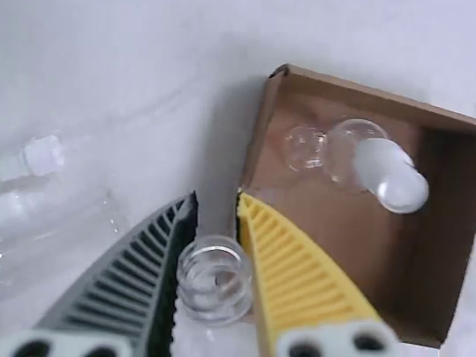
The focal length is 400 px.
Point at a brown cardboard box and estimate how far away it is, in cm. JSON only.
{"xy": [406, 260], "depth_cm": 31.2}
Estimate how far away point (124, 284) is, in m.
0.093
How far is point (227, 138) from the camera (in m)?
0.286
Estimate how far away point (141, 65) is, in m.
0.276
